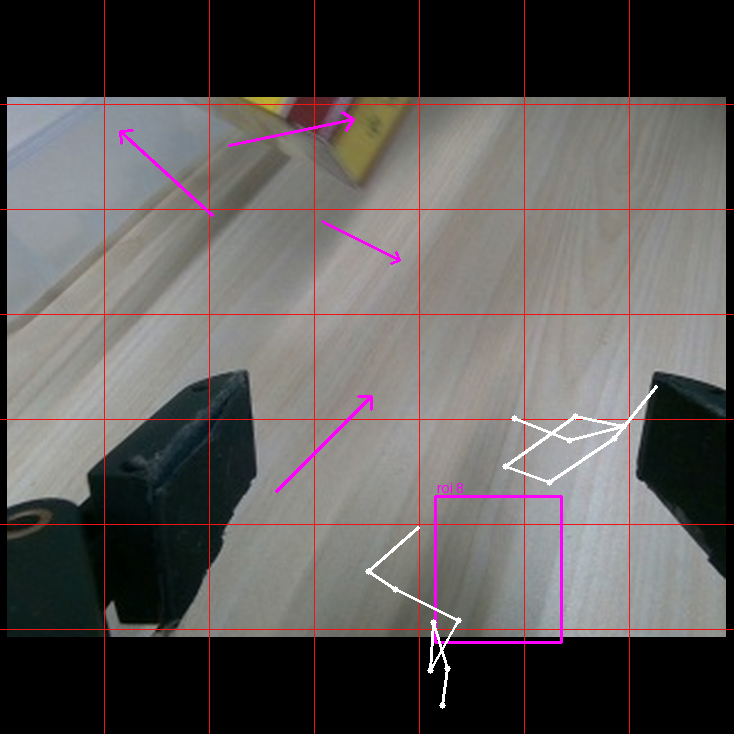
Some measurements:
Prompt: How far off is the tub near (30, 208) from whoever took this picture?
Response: 14.8 centimeters.

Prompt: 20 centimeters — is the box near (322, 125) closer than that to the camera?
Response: Yes.

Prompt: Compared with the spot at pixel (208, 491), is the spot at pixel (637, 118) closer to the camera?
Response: No.

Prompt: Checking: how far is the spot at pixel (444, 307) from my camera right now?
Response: 18.3 centimeters.

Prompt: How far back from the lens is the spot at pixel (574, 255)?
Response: 20.2 centimeters.

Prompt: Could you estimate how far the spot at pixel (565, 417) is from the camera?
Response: 16.1 centimeters.

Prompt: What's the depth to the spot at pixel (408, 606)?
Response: 12.9 centimeters.

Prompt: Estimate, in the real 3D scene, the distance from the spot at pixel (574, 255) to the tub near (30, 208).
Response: 19.3 centimeters.

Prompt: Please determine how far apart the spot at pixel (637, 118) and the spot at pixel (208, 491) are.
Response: 30.2 centimeters.

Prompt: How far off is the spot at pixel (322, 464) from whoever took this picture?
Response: 14.9 centimeters.

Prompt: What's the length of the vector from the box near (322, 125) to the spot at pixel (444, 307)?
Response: 7.9 centimeters.

